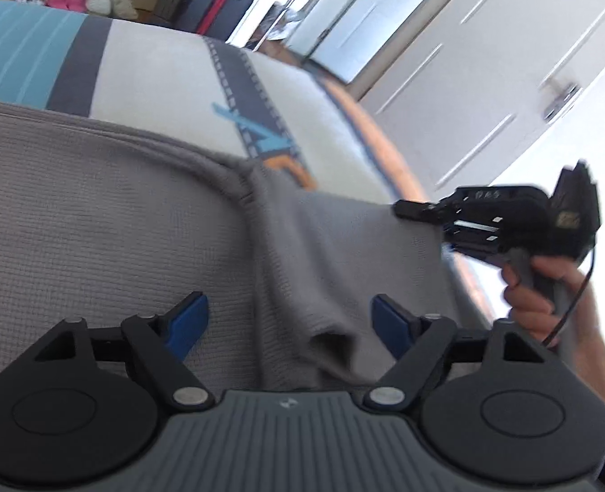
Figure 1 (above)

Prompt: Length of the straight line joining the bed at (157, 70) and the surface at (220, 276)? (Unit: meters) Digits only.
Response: 0.215

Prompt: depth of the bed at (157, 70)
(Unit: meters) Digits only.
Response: 0.254

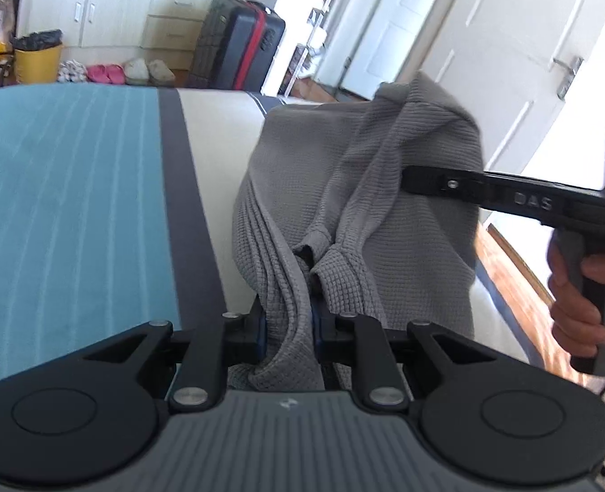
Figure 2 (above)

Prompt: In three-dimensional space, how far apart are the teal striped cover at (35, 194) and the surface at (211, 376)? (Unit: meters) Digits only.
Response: 0.245

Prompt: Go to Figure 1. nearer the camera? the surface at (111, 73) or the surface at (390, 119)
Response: surface at (111, 73)

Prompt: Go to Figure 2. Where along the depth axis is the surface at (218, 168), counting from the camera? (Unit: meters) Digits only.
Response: 0.312

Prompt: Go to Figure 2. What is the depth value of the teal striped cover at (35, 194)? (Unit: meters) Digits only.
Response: 0.205

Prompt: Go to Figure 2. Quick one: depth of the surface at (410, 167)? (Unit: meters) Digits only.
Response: 0.173

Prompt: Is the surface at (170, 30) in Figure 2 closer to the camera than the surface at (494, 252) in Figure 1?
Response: Nope

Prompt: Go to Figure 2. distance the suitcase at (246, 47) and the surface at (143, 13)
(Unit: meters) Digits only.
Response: 0.841

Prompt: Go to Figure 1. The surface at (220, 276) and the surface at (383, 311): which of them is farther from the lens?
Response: surface at (220, 276)

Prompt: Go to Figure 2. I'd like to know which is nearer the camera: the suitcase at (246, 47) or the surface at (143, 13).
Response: suitcase at (246, 47)

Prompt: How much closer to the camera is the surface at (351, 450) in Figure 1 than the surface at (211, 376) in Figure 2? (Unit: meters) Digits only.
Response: 0.020

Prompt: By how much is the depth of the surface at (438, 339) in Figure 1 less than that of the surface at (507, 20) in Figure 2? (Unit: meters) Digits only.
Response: 1.050

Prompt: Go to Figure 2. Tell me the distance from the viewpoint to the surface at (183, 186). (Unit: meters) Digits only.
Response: 0.276

